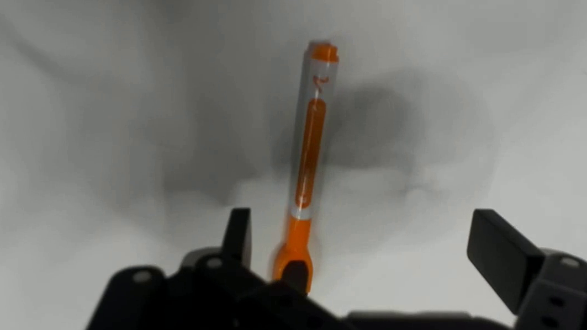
The range from the camera to the surface at x=28, y=182 is 17 centimeters.
The distance from the surface at x=570, y=101 to the surface at x=333, y=76 is 11 centimeters.
The surface at x=219, y=118 has a depth from the camera of 17 centimeters.
Checking the surface at x=412, y=205 against the surface at x=333, y=76, the farther from the camera turns out to be the surface at x=412, y=205.
